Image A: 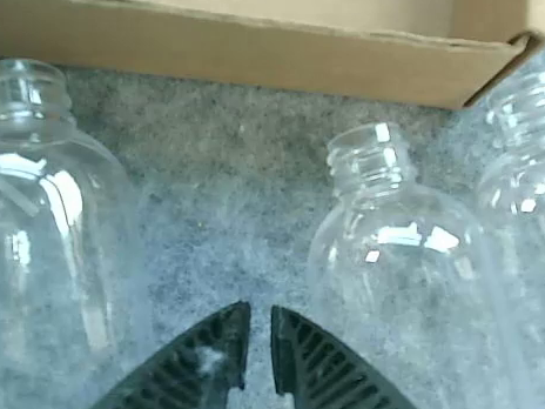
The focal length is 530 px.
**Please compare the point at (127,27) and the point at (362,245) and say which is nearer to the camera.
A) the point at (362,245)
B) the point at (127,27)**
B

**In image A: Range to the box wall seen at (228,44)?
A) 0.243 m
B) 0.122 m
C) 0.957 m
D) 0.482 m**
B

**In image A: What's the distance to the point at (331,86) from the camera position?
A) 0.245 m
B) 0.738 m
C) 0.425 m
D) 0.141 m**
D

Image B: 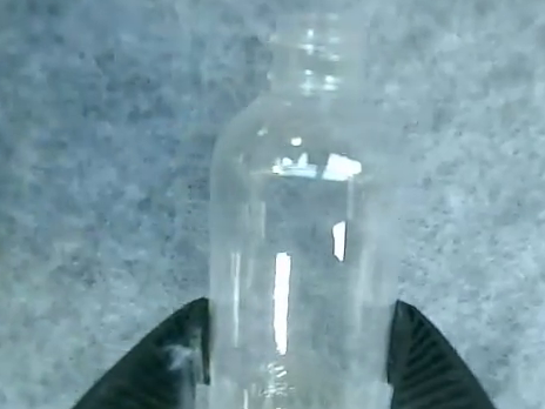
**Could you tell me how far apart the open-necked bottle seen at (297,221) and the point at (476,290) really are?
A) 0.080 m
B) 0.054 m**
B

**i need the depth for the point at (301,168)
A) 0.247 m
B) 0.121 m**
B

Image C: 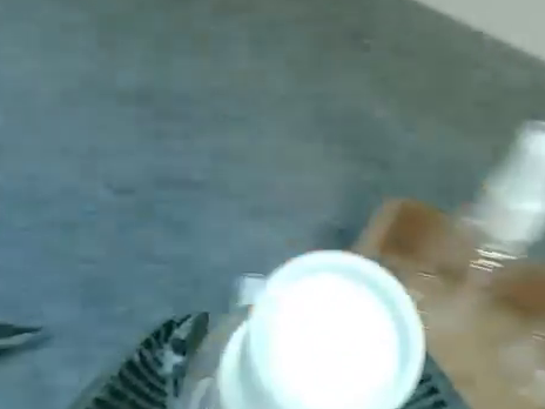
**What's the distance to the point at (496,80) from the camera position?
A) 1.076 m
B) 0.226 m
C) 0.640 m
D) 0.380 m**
D

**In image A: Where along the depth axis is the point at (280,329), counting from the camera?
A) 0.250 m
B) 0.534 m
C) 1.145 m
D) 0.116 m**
D

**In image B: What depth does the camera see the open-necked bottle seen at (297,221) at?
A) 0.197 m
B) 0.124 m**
B

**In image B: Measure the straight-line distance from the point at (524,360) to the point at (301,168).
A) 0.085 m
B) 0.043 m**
A

